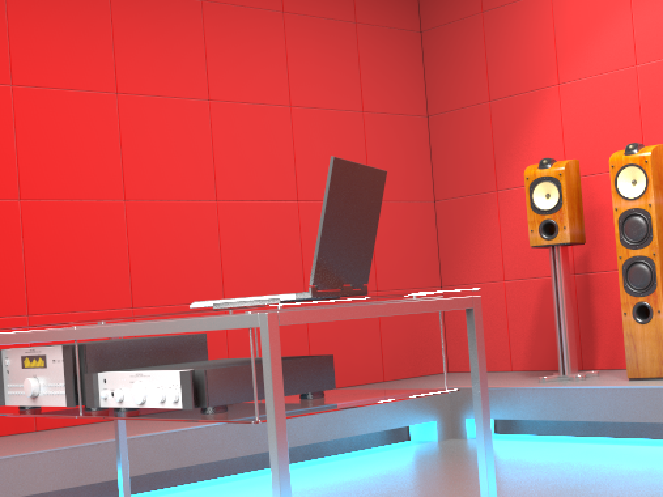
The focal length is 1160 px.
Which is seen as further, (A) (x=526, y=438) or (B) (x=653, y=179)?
(A) (x=526, y=438)

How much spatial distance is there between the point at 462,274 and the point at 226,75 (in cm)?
176

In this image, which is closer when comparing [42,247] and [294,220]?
[42,247]

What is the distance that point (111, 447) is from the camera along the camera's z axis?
4.45 metres

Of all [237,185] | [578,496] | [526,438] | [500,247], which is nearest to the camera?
[578,496]

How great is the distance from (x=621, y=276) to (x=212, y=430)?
189cm

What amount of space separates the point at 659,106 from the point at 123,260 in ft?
8.69

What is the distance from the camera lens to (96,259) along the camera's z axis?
17.6 feet

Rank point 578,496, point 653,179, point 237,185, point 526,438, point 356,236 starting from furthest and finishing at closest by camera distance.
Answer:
point 237,185, point 526,438, point 653,179, point 578,496, point 356,236

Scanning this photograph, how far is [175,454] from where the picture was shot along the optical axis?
15.2 ft

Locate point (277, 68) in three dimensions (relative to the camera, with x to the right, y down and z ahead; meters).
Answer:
(-0.27, -0.94, 6.12)

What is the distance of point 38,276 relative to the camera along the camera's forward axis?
5199 millimetres

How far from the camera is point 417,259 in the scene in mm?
6629

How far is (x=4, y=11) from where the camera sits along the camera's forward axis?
17.1 ft

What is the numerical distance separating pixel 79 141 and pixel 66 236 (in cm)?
43

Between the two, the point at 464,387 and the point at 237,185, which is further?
the point at 237,185

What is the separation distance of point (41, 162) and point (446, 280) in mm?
2471

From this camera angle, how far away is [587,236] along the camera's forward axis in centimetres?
588

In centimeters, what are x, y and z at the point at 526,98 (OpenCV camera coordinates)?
(105, -81, 618)

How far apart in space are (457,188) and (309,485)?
2.59 m

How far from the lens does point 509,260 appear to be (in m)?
6.31

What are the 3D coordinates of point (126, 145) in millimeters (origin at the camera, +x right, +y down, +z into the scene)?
(-946, -476, 5524)

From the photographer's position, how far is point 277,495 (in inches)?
81.1
